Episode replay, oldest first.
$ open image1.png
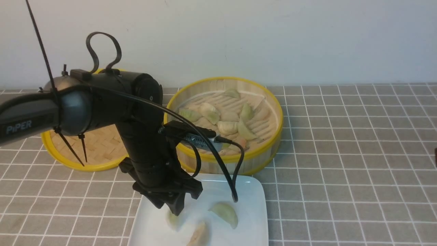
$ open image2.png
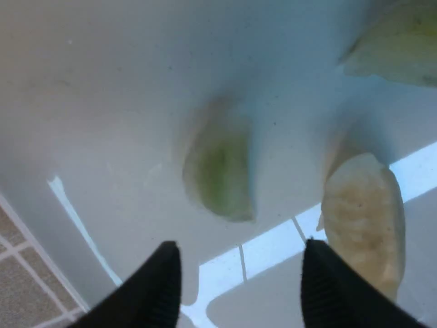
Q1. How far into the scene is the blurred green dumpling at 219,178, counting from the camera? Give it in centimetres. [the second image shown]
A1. About 15.5 centimeters from the camera.

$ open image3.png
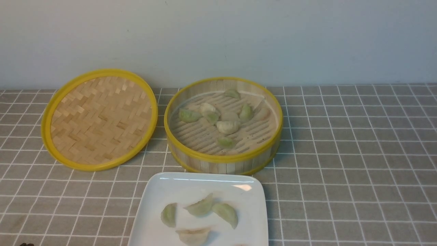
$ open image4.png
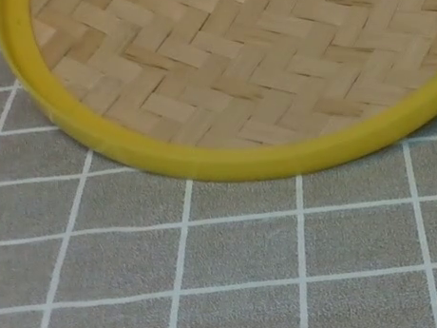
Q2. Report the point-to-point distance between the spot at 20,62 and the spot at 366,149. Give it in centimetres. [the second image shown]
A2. The distance is about 12.5 centimeters.

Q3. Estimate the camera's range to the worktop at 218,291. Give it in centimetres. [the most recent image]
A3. 32.2 centimeters, roughly.

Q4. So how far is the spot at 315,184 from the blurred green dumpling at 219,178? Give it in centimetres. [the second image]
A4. Just about 4.0 centimeters.

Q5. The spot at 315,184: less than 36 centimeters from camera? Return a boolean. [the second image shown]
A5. true

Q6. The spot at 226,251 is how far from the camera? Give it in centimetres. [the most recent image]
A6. Maybe 33.9 centimeters.

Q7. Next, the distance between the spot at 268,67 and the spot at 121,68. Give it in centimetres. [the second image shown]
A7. I get 5.0 centimeters.

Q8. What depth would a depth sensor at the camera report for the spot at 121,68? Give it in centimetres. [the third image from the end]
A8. About 13.7 centimeters.

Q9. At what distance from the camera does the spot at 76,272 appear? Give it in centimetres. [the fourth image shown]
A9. Somewhere near 34.5 centimeters.

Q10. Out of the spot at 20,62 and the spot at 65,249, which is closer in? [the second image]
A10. the spot at 20,62

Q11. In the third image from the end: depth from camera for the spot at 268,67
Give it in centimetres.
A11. Close to 14.4 centimeters.

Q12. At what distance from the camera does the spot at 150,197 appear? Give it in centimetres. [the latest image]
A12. Roughly 37.3 centimeters from the viewpoint.

